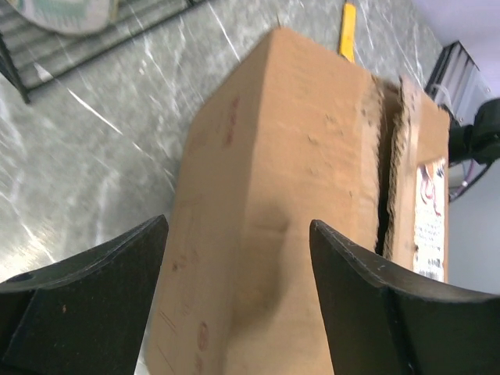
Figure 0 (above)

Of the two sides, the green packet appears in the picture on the left.
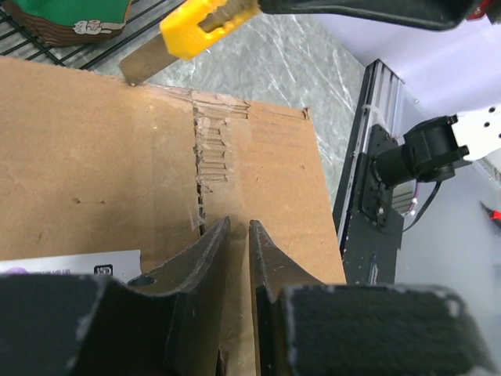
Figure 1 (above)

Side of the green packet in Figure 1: left.
